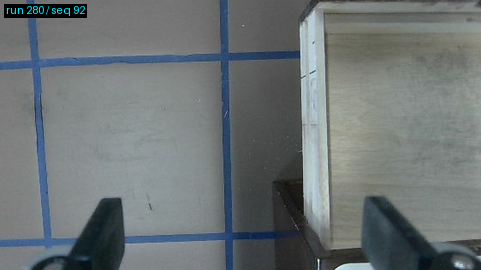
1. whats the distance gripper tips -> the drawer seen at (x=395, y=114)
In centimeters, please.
around 29.7 cm
